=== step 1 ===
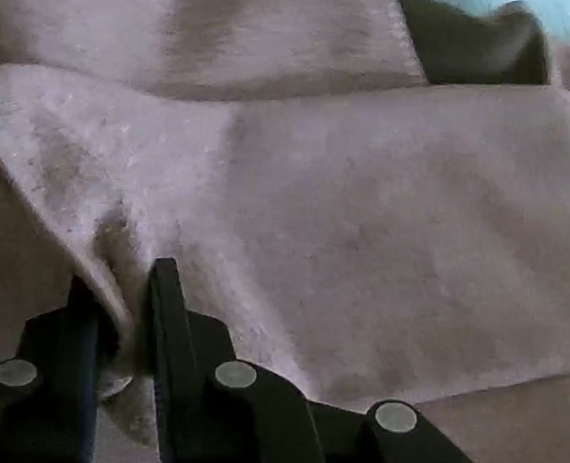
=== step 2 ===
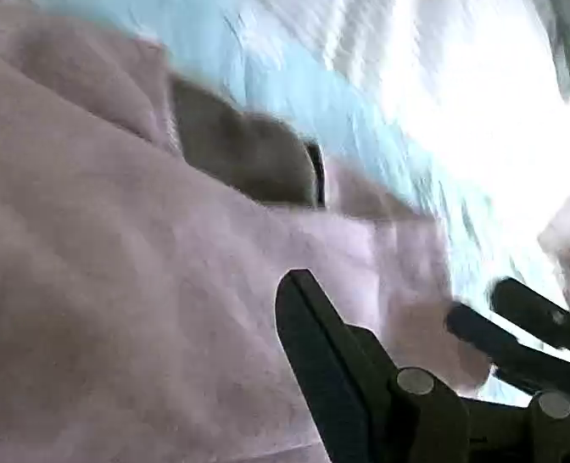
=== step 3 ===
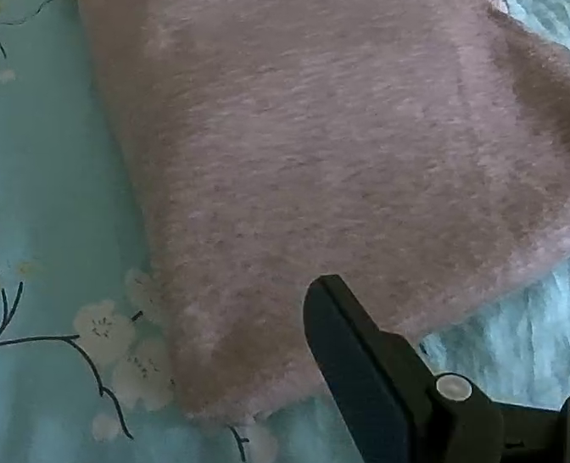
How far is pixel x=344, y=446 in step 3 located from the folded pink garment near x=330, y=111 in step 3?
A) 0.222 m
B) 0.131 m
B)
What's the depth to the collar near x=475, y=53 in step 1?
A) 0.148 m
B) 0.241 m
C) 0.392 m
B)
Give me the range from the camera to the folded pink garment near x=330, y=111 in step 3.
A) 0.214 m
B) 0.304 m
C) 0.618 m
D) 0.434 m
A)
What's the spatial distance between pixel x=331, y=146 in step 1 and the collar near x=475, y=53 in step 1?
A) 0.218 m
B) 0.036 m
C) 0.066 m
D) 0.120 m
D)
